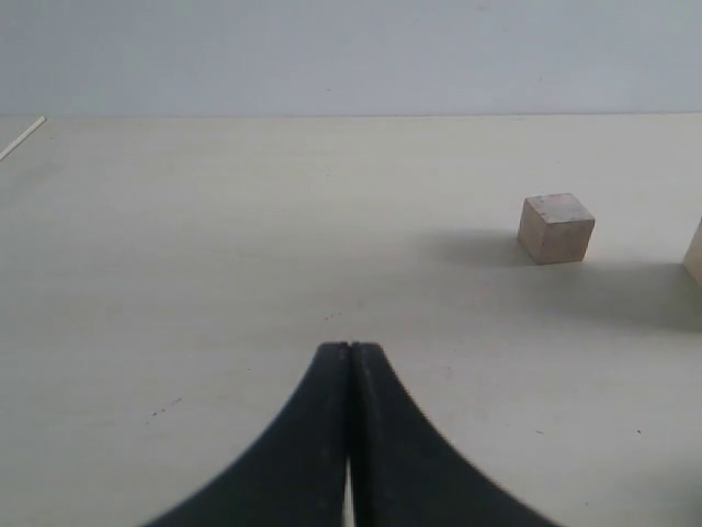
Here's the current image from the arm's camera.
Do you know how wide the tiny pale wood cube @ (556,227) is?
Answer: About 0.056 m, judging by the image.
Tell me how far into the scene the tiny pale wood cube @ (556,227) sits, measured from the camera.
Answer: The depth is 0.409 m.
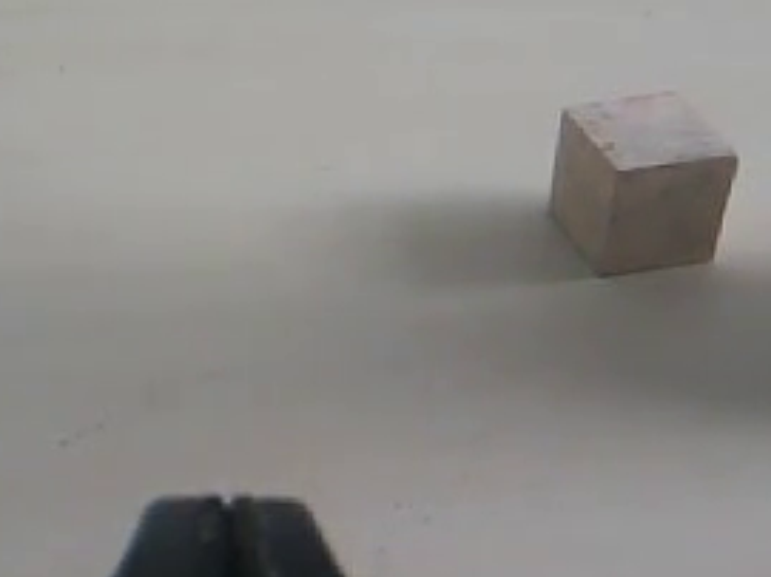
Do you know how wide the tiny cube @ (644,174) is?
Answer: About 0.055 m, judging by the image.
Tell me how far into the scene the tiny cube @ (644,174) sits, measured from the camera.
Answer: The depth is 0.416 m.
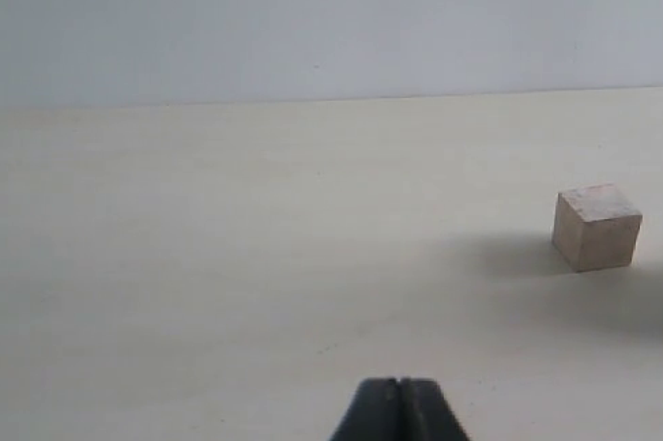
Tell me how far into the scene the tiny cube @ (596,226) sits, measured from the camera.
Answer: The depth is 0.417 m.
